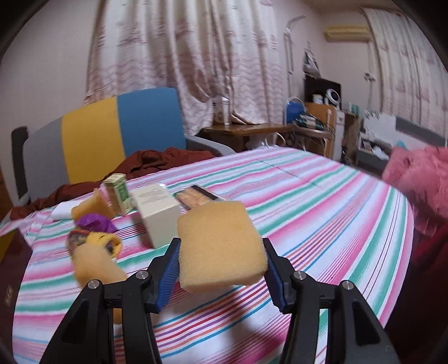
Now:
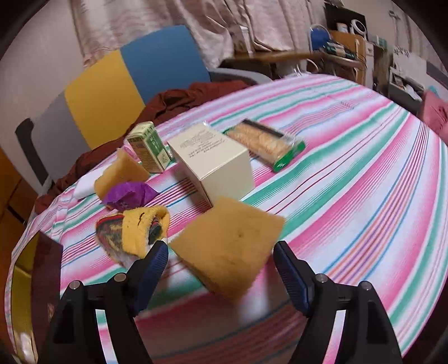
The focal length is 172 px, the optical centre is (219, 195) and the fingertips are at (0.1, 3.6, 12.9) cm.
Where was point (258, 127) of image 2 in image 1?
[201, 191]
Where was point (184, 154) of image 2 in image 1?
[139, 202]
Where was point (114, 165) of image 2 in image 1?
[89, 200]
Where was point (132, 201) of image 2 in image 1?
[97, 228]
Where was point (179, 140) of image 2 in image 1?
[139, 192]
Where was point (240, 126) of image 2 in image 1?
[188, 190]
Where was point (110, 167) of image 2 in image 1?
[86, 200]
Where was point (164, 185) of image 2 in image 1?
[123, 225]
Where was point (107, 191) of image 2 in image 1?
[80, 217]
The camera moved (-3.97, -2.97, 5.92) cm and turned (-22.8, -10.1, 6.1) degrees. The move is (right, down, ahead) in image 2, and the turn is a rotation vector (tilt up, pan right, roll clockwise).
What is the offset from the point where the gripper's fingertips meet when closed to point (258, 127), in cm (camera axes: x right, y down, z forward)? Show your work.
Same point in image 1: (201, 191)
Lens distortion: too large to triangulate
Estimated depth: about 21.7 cm
Right of the camera: about 5.3 cm
Down from the camera: about -9.2 cm
From the fingertips = (right, down, depth) - fingertips = (5.3, -9.2, 21.7) - (0.1, 3.6, 12.9) = (5.2, -12.8, 8.8) cm
Between the fingers? no
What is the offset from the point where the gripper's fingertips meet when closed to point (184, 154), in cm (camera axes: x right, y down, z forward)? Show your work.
Same point in image 1: (139, 202)
Lens distortion: too large to triangulate
Estimated depth: about 16.2 cm
Right of the camera = (x - centre x) * depth / focal length = (184 - 219) * 16.2 / 172 = -3.3 cm
Down from the camera = (y - centre y) * depth / focal length = (154 - 195) * 16.2 / 172 = -3.9 cm
From the fingertips = (right, down, depth) - fingertips = (-3.3, -3.9, 16.2) - (0.1, 3.6, 12.9) = (-3.4, -7.5, 3.3) cm
Between the fingers? no
